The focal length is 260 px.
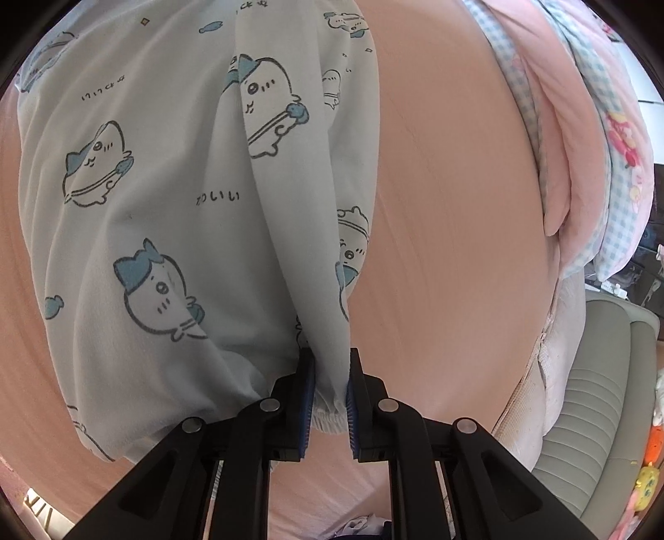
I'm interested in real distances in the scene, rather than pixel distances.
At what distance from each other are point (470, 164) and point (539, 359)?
19.02 inches

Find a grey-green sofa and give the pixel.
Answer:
(601, 394)

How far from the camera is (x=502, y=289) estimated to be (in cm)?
26.7

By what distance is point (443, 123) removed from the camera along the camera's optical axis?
18.4 cm

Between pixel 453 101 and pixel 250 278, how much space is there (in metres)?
0.266

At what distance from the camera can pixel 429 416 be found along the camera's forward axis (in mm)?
211

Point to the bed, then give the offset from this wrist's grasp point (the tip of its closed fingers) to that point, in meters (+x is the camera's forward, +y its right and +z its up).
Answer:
[450,207], offset (0.063, 0.097, 0.107)

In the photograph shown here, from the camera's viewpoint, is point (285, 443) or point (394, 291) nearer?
point (285, 443)

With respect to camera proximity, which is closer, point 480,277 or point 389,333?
point 389,333

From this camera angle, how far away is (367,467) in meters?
0.176

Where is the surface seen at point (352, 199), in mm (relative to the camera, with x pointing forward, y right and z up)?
(122, 10, 46)

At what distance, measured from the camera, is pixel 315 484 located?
15.1 centimetres

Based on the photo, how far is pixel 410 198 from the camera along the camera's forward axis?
166mm

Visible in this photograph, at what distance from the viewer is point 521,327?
0.335m

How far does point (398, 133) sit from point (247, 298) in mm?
151

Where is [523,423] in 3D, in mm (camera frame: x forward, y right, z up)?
(369, 389, -267)

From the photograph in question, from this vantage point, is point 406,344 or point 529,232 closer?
point 406,344

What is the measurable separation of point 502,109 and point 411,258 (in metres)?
0.366

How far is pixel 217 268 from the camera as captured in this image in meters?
0.098
